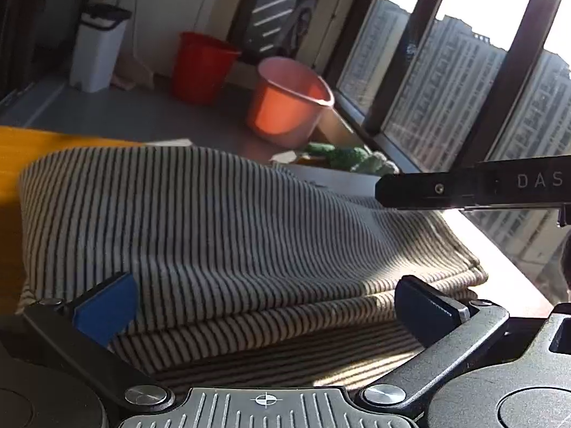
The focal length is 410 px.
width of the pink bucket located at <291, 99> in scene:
0.36 m
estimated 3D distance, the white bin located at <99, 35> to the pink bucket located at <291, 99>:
0.98 m
